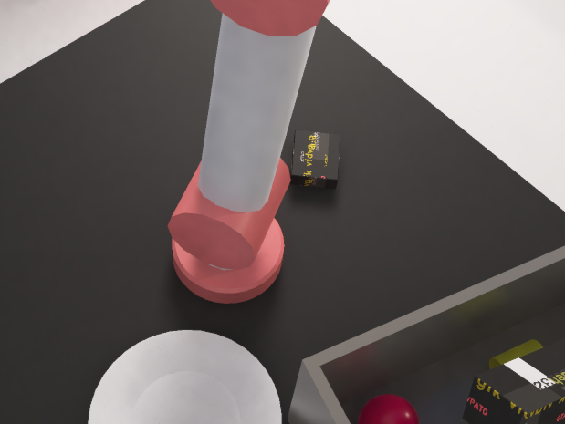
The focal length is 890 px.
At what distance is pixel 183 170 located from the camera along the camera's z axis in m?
1.156

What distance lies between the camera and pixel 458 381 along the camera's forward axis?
1029mm

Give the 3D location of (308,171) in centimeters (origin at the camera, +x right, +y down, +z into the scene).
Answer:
(3.3, -5.2, 114.4)

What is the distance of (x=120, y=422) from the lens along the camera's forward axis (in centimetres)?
96.6

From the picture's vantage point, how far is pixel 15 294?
104.5 centimetres

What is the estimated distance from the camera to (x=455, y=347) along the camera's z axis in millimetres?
1026

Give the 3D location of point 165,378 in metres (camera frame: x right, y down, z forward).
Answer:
(-0.131, 0.187, 1.001)

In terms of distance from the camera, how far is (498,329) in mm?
1051

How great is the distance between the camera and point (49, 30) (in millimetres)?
2257

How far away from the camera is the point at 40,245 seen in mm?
1082

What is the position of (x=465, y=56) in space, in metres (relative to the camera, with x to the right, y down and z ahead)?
(0.477, -0.406, 2.325)

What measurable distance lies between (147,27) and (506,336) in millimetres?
658

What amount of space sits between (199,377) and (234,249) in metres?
0.159

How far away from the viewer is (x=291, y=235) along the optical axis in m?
1.118
